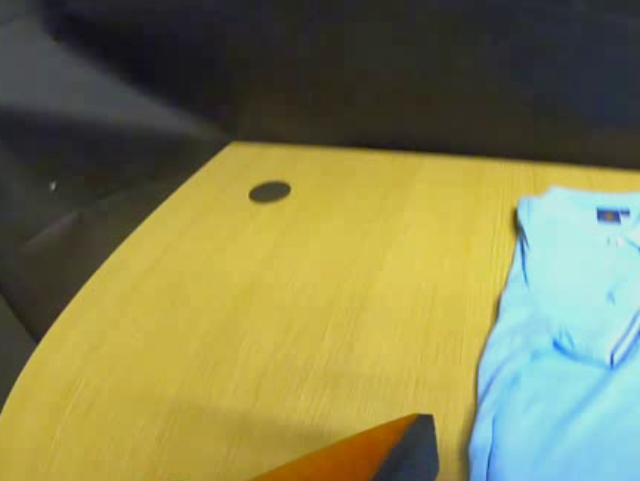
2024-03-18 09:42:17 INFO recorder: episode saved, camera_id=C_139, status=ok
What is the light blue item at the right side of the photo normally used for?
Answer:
Wearing as clothing
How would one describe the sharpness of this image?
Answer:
Somewhat soft and blurry
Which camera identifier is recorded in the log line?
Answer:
C_139
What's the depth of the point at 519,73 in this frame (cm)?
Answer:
46.9 centimetres
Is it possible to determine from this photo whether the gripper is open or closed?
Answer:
No, only one orange and dark tip is visible at the bottom edge, so the gripper's state cannot be determined.
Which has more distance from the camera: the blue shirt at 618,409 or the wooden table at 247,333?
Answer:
the wooden table
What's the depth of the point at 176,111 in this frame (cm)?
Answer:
65.8 centimetres
